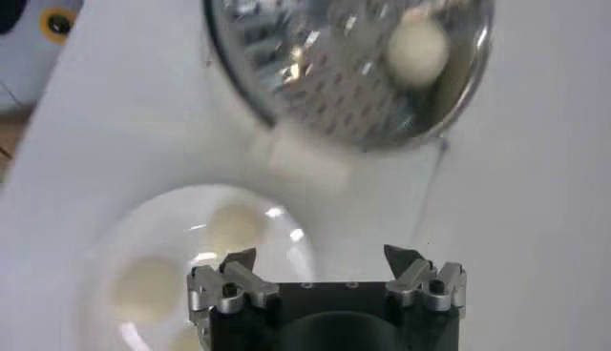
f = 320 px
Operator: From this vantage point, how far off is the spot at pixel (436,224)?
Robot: 57.4 cm.
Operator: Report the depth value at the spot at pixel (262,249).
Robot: 46.7 cm.
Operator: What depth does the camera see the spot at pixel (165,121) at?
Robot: 41.3 cm.
